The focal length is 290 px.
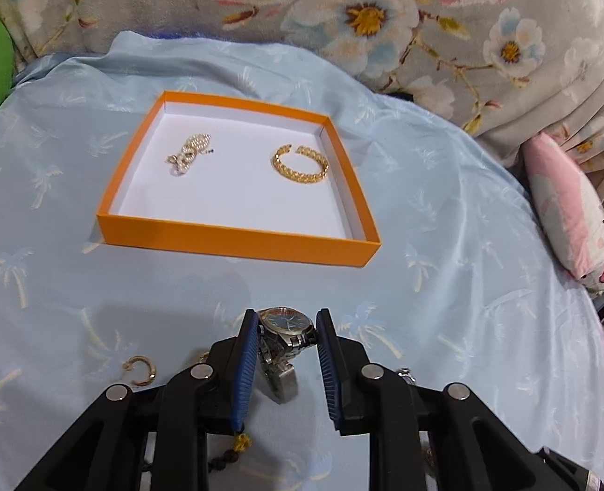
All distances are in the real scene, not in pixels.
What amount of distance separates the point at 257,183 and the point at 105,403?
0.232 metres

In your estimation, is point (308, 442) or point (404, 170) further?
point (404, 170)

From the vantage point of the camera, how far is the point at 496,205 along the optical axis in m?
0.448

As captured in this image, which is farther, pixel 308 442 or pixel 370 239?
pixel 370 239

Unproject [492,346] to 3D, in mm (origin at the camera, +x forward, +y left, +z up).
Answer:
(229, -191, -101)

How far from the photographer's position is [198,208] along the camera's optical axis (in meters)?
0.220

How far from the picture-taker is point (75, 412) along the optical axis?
3.90 inches

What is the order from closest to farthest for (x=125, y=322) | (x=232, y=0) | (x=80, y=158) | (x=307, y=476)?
(x=307, y=476)
(x=125, y=322)
(x=80, y=158)
(x=232, y=0)

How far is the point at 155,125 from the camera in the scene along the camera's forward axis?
0.857ft

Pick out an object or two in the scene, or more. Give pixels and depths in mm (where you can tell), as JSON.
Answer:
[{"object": "gold bangle", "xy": [300, 163]}, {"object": "orange tray", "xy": [235, 238], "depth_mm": 186}, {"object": "silver watch", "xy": [284, 336], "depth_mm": 116}, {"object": "pearl brooch", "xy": [188, 154], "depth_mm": 246}, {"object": "pink cushion", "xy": [571, 215]}]

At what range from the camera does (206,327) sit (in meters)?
0.163

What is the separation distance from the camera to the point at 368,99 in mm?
385

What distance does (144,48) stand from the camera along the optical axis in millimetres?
290

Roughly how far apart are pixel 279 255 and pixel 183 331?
8.7 centimetres

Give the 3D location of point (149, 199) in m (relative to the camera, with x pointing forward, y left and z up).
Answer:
(0.209, 0.124, 0.038)

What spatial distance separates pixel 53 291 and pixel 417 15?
57.5cm

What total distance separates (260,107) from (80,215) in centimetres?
23.4

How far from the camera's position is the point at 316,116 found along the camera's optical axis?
333 mm
